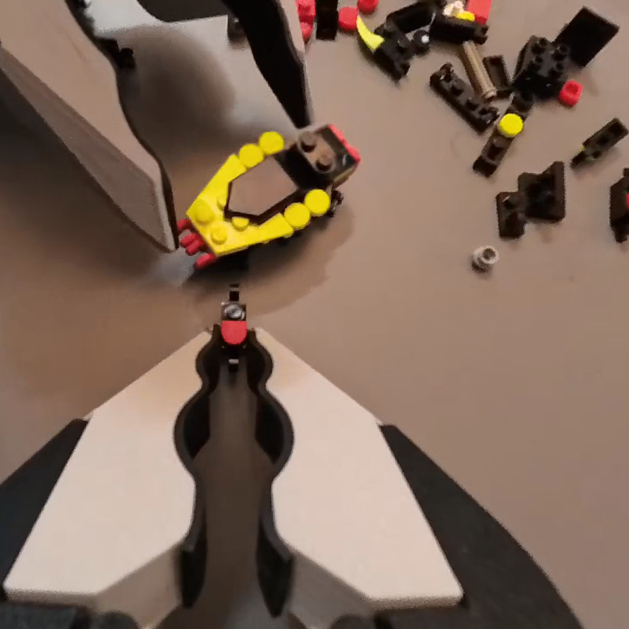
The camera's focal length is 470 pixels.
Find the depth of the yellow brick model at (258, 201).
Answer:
The yellow brick model at (258, 201) sits 14.8 cm from the camera.
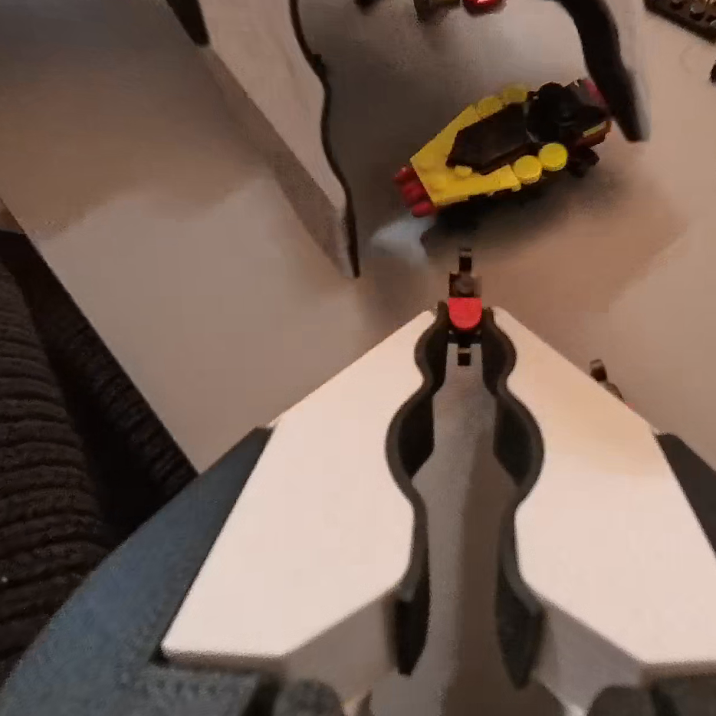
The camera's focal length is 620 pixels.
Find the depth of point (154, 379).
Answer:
Point (154, 379) sits 20.6 cm from the camera.
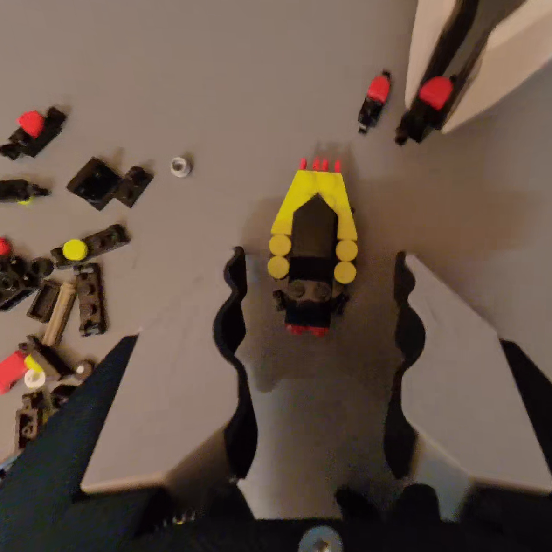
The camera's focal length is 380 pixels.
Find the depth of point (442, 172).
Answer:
Point (442, 172) sits 15.1 cm from the camera.
